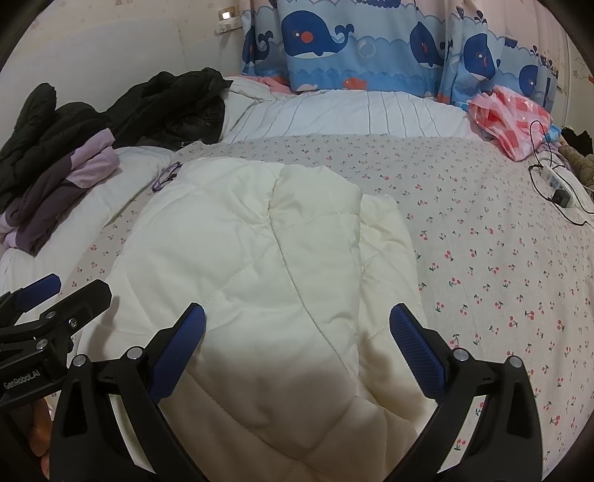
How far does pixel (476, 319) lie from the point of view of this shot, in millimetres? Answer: Approx. 190 mm.
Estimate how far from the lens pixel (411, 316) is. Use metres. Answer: Approx. 0.093 m.
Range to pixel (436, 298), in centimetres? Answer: Approx. 22.0 cm.
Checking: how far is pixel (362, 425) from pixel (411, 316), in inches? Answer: Approx. 2.4 in.
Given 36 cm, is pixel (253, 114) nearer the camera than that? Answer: No.
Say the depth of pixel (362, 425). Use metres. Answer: Approx. 0.085 m.
